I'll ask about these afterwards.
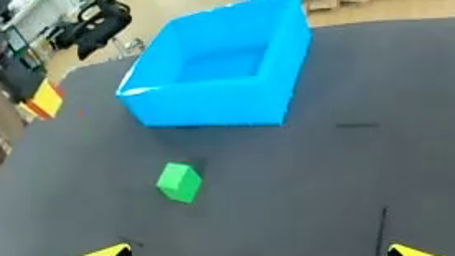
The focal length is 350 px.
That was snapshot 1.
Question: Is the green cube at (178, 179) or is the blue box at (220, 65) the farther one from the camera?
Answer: the blue box

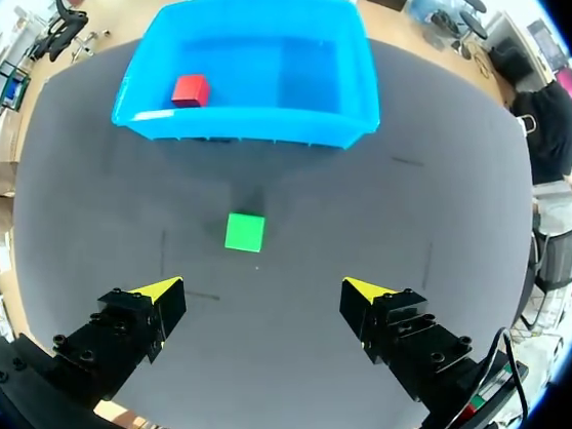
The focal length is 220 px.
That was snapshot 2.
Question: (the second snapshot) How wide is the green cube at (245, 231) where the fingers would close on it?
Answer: about 31 mm

